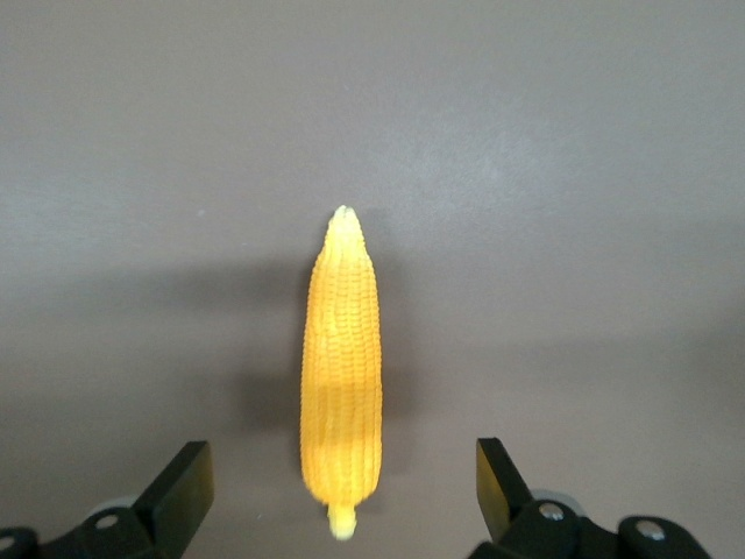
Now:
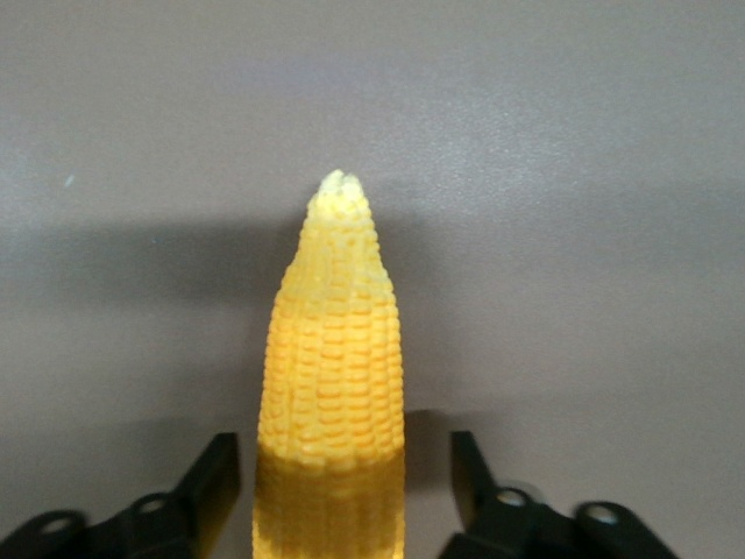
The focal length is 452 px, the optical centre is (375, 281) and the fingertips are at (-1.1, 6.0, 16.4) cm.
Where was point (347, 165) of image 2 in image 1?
[348, 202]
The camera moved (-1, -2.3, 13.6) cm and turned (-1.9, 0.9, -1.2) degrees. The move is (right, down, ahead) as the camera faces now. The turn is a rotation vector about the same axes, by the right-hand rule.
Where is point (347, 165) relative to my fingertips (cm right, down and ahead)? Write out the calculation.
Same point in image 1: (348, 202)
Lens distortion: small, but the point shifts too little to triangulate reliably
Depth by eye: about 14.9 cm
Right of the camera = (x - centre x) * depth / focal length = (347 - 375) * 14.9 / 452 = -0.9 cm
Down from the camera = (y - centre y) * depth / focal length = (165 - 281) * 14.9 / 452 = -3.8 cm
From the fingertips = (right, down, depth) - fingertips = (-0.9, -3.8, 14.9) - (-1.1, 6.0, 16.4) = (0.2, -9.8, -1.5) cm
Between the fingers? no
